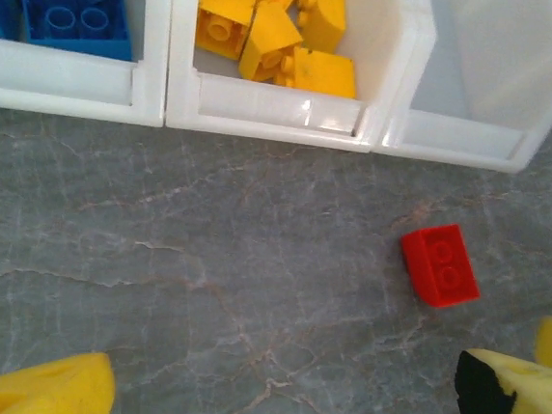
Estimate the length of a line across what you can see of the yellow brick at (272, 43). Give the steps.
True size ≈ 2.7 cm
Edges: (249, 36), (292, 50)
Size in pixels = √((292 - 249)² + (50 - 36)²) = 45 px
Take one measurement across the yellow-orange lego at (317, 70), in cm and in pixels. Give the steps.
True size ≈ 4.4 cm
Edges: (282, 65), (353, 77)
Size in pixels = √((353 - 282)² + (77 - 65)²) = 72 px
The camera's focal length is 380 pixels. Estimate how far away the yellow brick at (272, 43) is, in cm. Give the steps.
Depth = focal length × true size / size in pixels = 380 × 2.7 / 45 = 22.8 cm
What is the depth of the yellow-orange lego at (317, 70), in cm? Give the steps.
Depth = focal length × true size / size in pixels = 380 × 4.4 / 72 = 23.2 cm
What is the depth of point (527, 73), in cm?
25.4
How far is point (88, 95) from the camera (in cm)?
17.6
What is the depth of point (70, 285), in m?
0.186
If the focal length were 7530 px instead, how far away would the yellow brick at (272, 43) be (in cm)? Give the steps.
Depth = focal length × true size / size in pixels = 7530 × 2.7 / 45 = 451.8 cm
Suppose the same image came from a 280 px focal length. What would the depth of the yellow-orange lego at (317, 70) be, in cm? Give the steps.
Depth = focal length × true size / size in pixels = 280 × 4.4 / 72 = 17.1 cm
